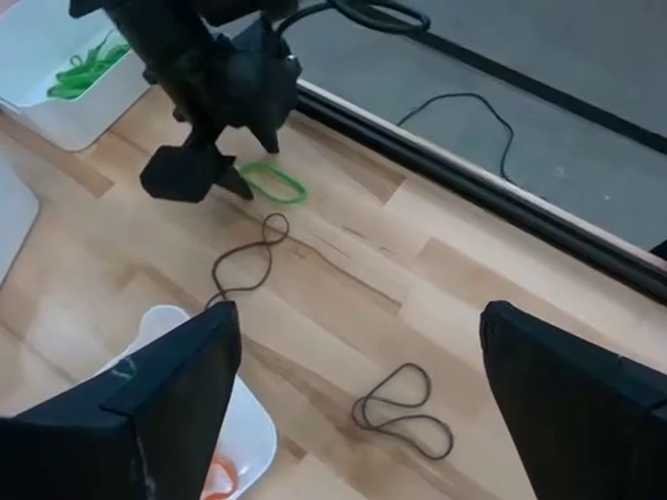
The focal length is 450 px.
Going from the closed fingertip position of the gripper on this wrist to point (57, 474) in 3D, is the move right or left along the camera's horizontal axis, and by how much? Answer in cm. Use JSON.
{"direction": "left", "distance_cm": 3.5}

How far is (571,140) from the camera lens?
1.514 metres

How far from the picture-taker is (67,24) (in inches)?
21.11

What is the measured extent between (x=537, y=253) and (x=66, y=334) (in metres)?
0.434

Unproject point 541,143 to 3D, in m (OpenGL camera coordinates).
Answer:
(0.692, 0.355, -1.511)

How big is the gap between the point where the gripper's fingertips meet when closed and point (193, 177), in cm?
28.3

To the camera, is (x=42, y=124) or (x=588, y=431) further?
(x=42, y=124)

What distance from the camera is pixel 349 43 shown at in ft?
5.706

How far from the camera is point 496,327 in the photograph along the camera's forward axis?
0.098 metres

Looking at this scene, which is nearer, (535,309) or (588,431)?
(588,431)

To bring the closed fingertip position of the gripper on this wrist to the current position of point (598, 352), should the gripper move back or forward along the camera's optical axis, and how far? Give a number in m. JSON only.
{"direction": "back", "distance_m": 0.030}

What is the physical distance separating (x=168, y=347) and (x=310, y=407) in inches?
12.19

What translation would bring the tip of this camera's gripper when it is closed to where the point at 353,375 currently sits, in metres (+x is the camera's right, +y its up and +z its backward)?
(0.008, -0.086, -0.267)

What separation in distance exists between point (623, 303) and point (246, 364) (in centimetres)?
33.1

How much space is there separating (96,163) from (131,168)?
42 millimetres

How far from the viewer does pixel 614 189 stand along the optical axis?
56.13 inches

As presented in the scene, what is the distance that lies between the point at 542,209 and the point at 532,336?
1.235 ft

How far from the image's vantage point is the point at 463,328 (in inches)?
15.41

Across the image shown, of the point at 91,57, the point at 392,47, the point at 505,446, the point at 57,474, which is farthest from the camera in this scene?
the point at 392,47

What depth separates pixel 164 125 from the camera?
50.1 cm

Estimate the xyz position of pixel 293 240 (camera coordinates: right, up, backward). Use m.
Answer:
(-0.038, 0.009, -0.433)

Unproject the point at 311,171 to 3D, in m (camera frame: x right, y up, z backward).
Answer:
(-0.023, 0.081, -0.467)

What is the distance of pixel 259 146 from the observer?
0.484 meters

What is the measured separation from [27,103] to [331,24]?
1.511 m

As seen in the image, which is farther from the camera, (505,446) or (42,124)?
(42,124)

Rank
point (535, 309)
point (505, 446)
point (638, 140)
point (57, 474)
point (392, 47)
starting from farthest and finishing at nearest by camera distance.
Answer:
point (392, 47) > point (638, 140) > point (535, 309) > point (505, 446) > point (57, 474)

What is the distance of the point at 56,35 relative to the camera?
1.737 ft
